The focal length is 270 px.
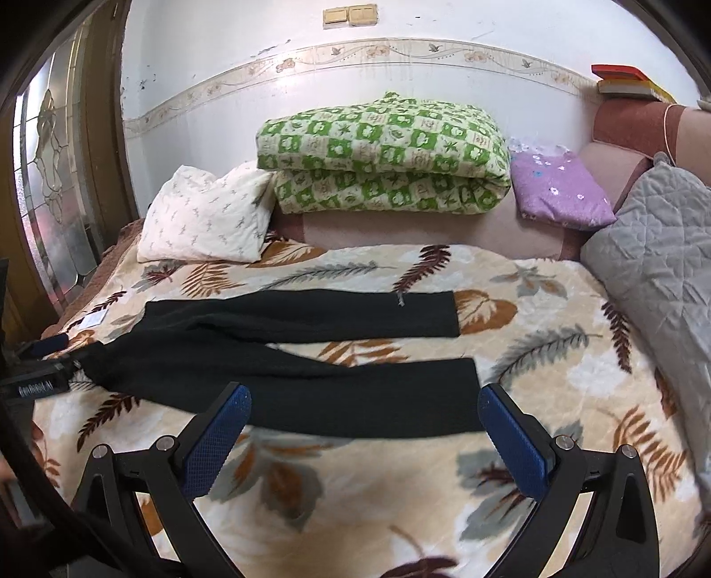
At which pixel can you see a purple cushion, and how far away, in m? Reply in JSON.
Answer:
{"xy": [560, 191], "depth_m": 0.468}

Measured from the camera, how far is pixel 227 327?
1.121 ft

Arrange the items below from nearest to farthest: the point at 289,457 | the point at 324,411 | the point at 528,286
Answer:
the point at 289,457 → the point at 324,411 → the point at 528,286

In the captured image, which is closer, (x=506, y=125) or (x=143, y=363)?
(x=143, y=363)

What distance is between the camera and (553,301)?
1.329ft

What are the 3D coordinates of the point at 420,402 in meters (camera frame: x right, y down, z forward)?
(0.059, 0.099, 0.264)

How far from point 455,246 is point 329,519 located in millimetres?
546

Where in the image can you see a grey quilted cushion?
(657,249)

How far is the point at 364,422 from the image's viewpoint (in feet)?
0.829

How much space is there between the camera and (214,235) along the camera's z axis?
526mm

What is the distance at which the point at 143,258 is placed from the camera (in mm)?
549

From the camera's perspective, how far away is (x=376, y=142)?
1.339 ft

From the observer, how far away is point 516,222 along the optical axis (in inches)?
20.61

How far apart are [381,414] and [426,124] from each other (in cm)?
45.4

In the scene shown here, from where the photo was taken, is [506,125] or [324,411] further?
[506,125]

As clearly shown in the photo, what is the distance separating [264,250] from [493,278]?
49.4 centimetres

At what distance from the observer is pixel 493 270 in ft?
1.657

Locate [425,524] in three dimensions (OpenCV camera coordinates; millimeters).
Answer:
(52, 180, 167)

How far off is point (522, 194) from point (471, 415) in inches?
19.76
